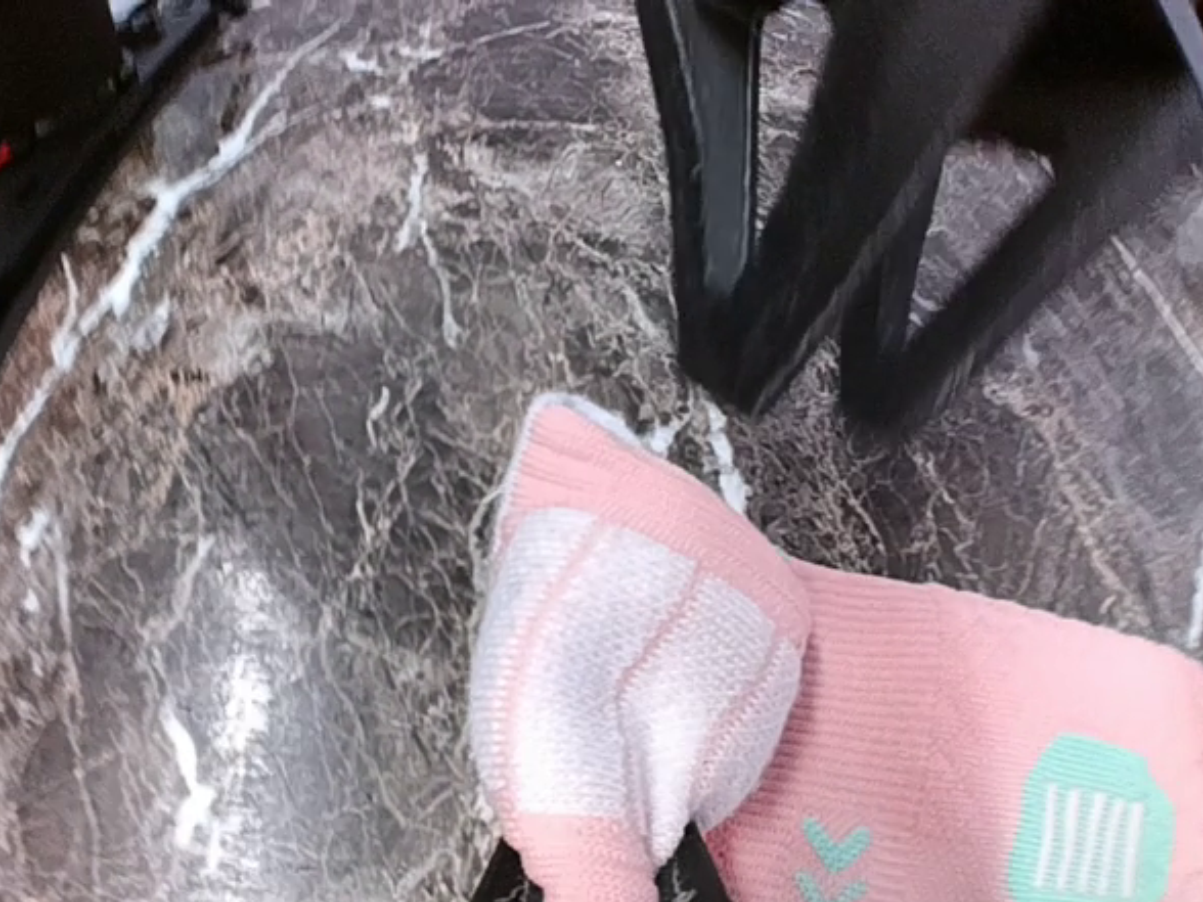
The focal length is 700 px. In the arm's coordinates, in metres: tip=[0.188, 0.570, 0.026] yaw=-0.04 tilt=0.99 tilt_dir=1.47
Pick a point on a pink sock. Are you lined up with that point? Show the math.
Pink sock: pixel (1009, 792)
Spot straight below the gripper: (594, 850)
Error right in the picture: about 0.082 m
Error up in the picture: about 0.003 m
Picture right, in the arm's axes = (cos(yaw), sin(yaw)) = (cos(-0.04), sin(-0.04)) = (0.999, -0.040)
Picture up, in the arm's axes = (-sin(yaw), cos(yaw)) = (0.040, 0.999)
Move = error right * picture right + error up * picture up = 0.082 * (0.999, -0.040) + 0.003 * (0.040, 0.999) = (0.082, 0.000) m
Target = tip + move = (0.188, 0.570) + (0.082, 0.000) = (0.270, 0.570) m
Distance to move = sqrt(0.082^2 + 0.000^2) = 0.082 m
Lined up (within 0.02 m)? 0.082 >= 0.02, so no
